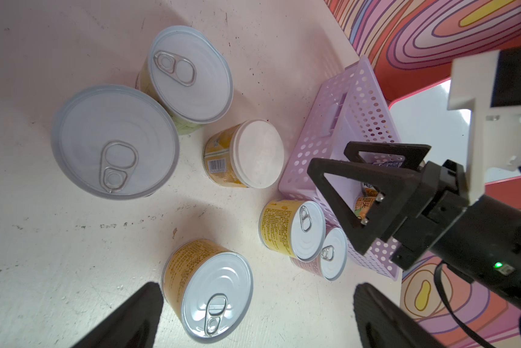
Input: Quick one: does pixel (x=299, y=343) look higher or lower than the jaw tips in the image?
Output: lower
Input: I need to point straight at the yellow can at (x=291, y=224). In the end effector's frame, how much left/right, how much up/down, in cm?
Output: right: 4.3 centimetres, then down: 7.1 centimetres
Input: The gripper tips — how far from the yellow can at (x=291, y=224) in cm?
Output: 16.0 centimetres
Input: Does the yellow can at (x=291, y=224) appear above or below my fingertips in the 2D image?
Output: above
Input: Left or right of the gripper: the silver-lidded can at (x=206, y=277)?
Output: left
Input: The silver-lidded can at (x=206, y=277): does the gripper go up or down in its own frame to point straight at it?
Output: down
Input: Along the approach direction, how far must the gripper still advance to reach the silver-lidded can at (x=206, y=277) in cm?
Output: 6.3 centimetres
